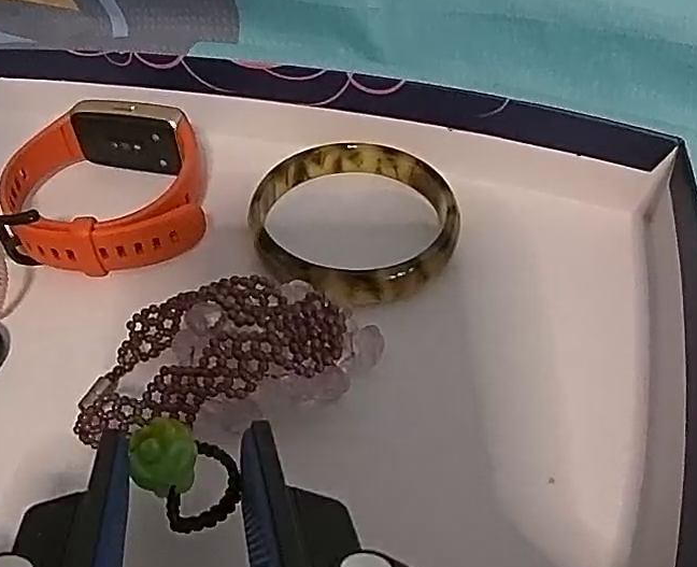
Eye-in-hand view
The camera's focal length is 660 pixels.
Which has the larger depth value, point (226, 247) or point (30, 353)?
Point (226, 247) is the farther one.
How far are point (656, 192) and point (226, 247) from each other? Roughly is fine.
Looks like 135mm.
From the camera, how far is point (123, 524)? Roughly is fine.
It's roughly 92mm from the lens.
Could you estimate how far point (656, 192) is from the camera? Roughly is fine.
Depth: 191mm.
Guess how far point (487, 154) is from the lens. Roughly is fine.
Its depth is about 202mm.
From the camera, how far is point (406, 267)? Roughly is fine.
Its depth is about 172mm.
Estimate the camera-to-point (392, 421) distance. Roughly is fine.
Somewhere near 153mm.
